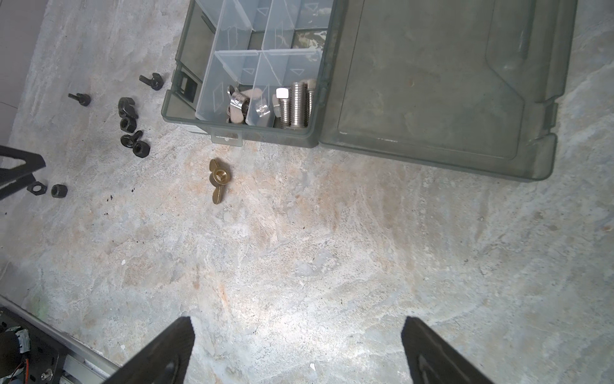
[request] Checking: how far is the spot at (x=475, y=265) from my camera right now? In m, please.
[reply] 0.197 m, roughly.
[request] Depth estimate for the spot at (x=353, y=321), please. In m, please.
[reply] About 0.221 m from the camera.
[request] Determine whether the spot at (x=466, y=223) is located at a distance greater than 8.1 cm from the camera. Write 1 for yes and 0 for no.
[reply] 1
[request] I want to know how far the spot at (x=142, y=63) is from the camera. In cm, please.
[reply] Somewhere near 36.5 cm.
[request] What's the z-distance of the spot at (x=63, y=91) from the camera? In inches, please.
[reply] Maybe 16.7 in.
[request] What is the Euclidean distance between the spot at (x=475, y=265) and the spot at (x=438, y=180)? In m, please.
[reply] That's roughly 0.079 m.
